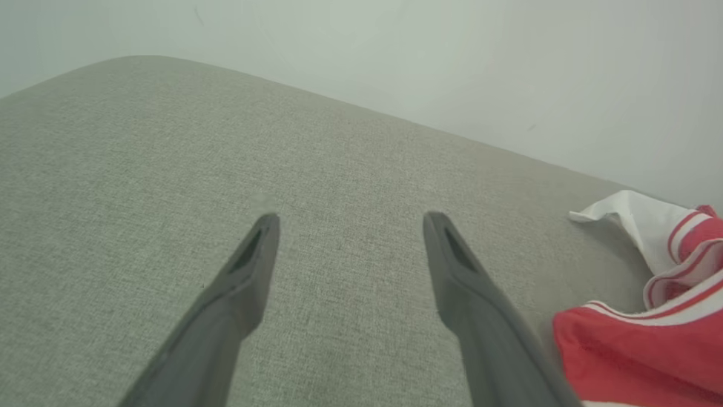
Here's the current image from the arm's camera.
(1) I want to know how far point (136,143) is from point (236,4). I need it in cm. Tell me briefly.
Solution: Taking depth into account, point (136,143) and point (236,4) are 40.0 cm apart.
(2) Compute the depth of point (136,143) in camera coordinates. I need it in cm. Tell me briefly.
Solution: Point (136,143) sits 25.9 cm from the camera.
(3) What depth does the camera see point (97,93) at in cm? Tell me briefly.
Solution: Looking through the camera, point (97,93) is about 31.8 cm away.
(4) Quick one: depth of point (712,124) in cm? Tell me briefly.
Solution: In camera coordinates, point (712,124) has a depth of 59.3 cm.
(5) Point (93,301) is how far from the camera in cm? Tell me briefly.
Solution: The camera is separated from point (93,301) by 16.3 cm.
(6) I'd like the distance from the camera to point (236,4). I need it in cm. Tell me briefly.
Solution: Point (236,4) sits 55.5 cm from the camera.
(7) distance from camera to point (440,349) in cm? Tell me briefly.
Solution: The camera sees point (440,349) at a depth of 19.1 cm.
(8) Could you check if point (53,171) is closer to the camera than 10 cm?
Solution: Nope
